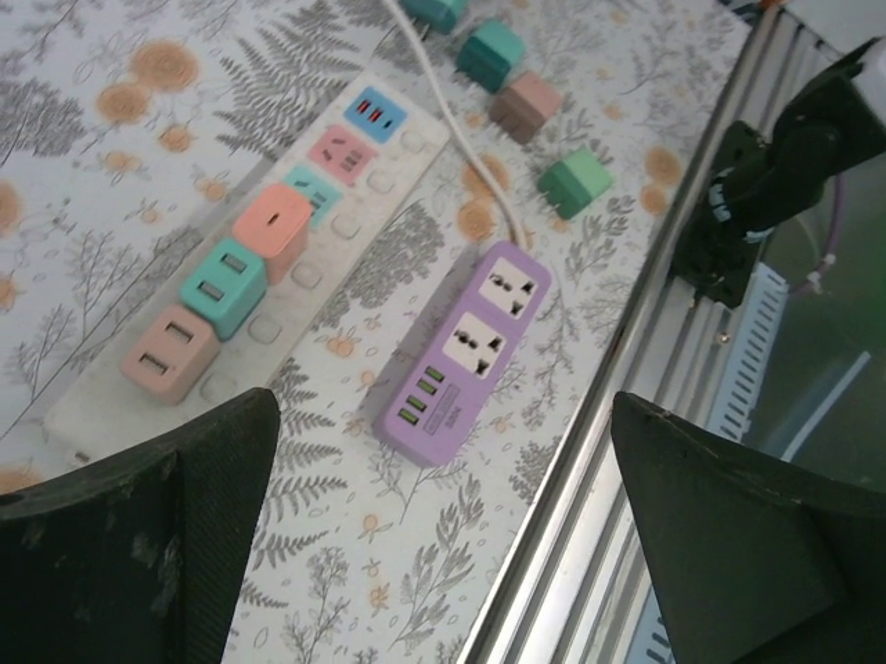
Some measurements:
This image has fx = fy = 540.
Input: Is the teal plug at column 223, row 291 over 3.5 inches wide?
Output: No
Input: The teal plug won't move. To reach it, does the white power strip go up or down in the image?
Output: Up
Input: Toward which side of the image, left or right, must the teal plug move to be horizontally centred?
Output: Right
